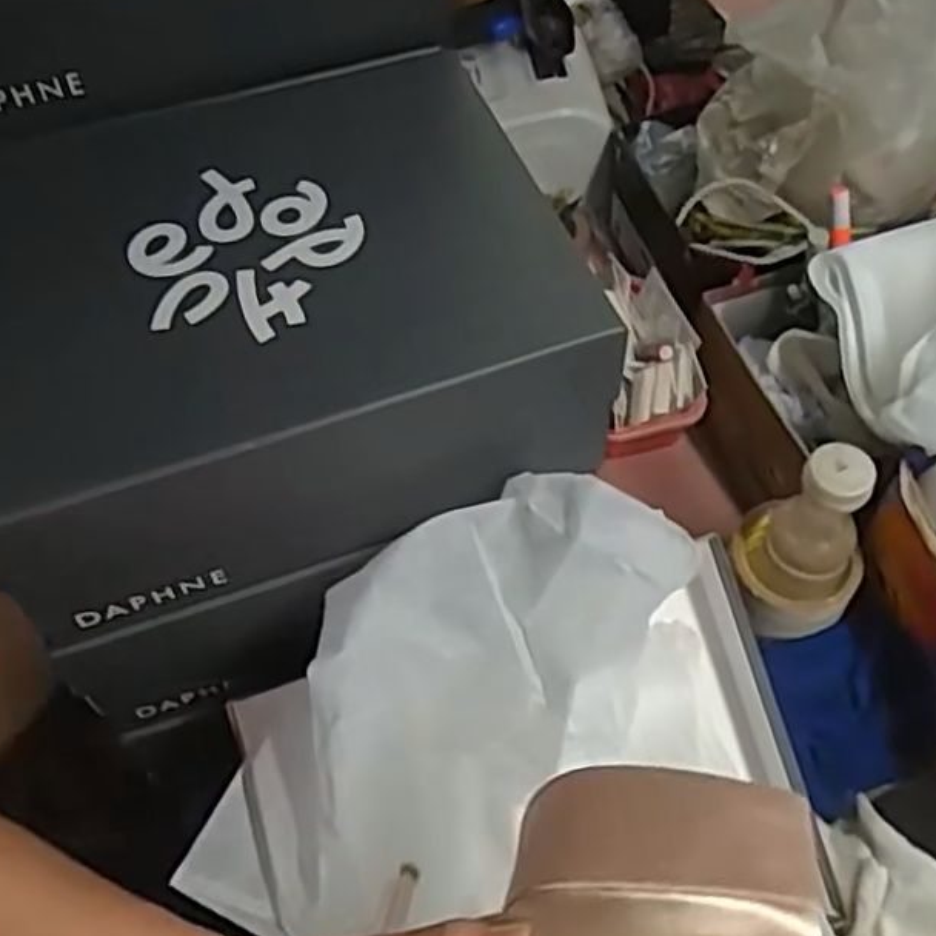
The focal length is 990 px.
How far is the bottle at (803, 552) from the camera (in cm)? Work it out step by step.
Opposite edges: (816, 448), (815, 635)
Physical size ~ 12.0 cm
Size in pixels = sqrt((816 - 815)**2 + (635 - 448)**2) = 187 px
Depth = focal length * physical size / size in pixels = 990 * 12.0 / 187 = 63.5 cm
